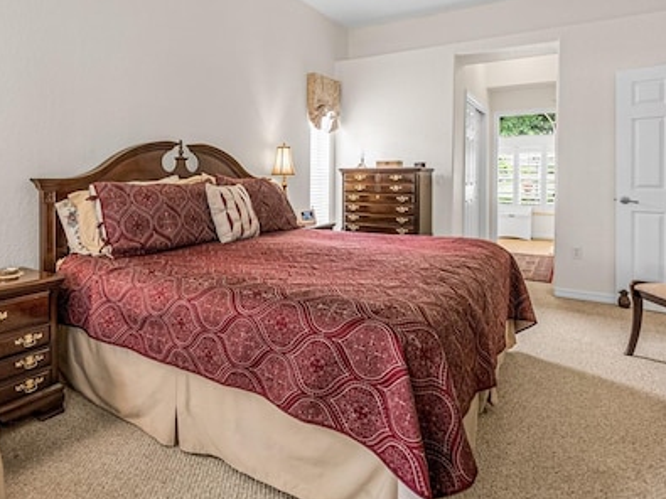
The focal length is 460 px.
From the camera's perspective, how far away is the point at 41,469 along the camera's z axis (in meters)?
1.80

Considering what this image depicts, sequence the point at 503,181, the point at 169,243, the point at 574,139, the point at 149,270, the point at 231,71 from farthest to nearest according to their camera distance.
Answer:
the point at 503,181 → the point at 574,139 → the point at 231,71 → the point at 169,243 → the point at 149,270

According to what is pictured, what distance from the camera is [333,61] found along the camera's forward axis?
5.45 metres

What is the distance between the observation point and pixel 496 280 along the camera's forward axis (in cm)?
251

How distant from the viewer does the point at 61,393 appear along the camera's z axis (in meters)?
2.16

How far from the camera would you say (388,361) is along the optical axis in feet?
4.76

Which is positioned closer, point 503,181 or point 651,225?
point 651,225

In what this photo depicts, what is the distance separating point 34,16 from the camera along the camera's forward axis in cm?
228

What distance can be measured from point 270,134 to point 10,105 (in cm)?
251

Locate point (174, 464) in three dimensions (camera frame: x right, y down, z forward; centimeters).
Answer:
(-65, 85, 192)

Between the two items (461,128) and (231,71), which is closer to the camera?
(231,71)

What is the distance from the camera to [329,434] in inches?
64.4

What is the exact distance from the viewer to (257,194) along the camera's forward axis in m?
3.42

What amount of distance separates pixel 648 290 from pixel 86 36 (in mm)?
3844

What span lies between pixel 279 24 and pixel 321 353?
388cm

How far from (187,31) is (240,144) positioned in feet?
3.57

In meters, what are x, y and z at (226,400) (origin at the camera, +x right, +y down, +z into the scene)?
(-0.43, 0.58, 1.85)

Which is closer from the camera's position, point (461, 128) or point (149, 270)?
point (149, 270)

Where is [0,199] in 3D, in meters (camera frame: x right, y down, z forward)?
(-1.79, -0.26, 2.26)

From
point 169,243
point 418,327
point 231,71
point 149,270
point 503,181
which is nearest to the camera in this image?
point 418,327

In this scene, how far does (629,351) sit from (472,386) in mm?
2074

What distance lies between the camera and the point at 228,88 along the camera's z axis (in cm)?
382

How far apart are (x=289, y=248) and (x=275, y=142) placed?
6.97ft
